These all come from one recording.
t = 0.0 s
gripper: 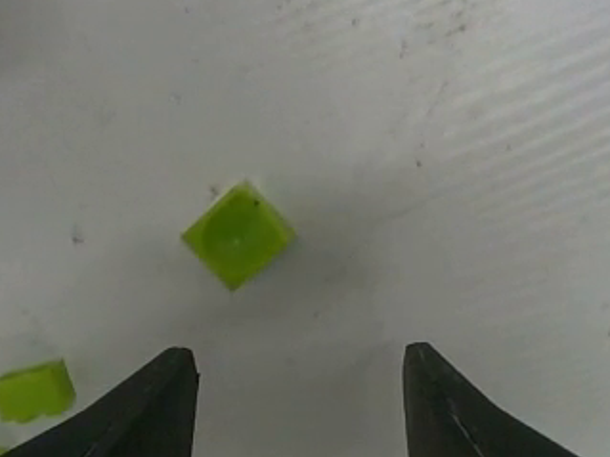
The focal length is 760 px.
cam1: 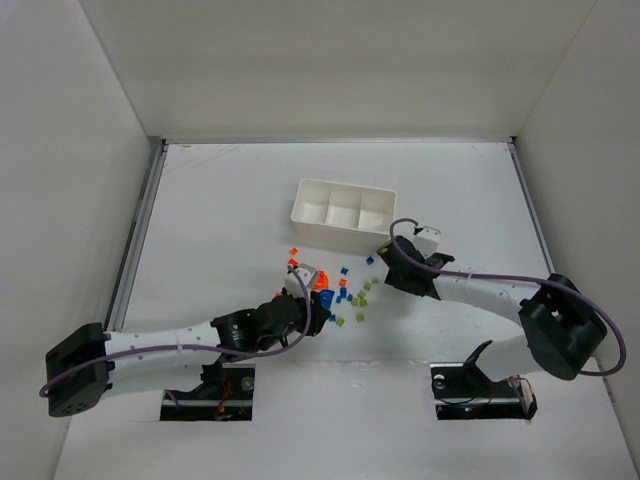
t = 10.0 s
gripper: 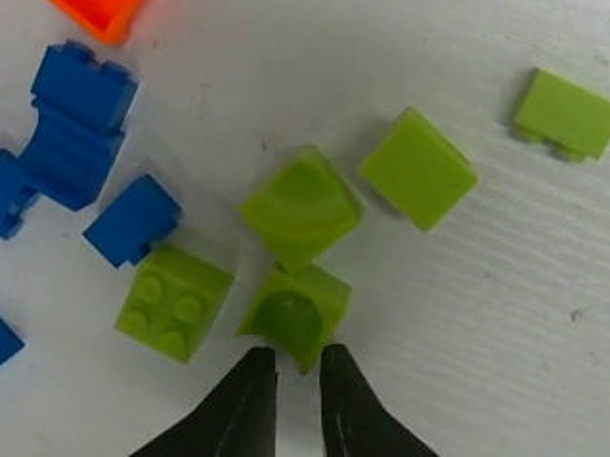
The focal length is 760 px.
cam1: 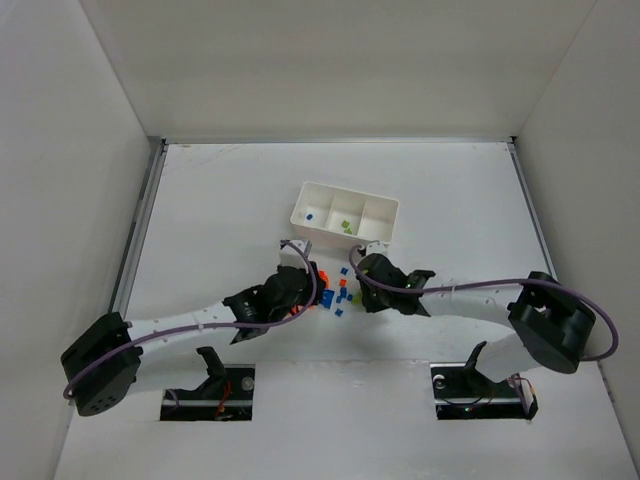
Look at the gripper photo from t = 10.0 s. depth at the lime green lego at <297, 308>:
0.142 meters.
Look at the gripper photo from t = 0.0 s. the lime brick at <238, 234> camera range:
0.158 meters.
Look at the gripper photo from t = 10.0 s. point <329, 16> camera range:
0.135 meters.
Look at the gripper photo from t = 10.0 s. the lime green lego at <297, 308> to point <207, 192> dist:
0.029 meters.
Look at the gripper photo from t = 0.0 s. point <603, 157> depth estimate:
0.155 meters.
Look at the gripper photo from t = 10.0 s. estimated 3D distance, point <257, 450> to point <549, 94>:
0.079 meters.
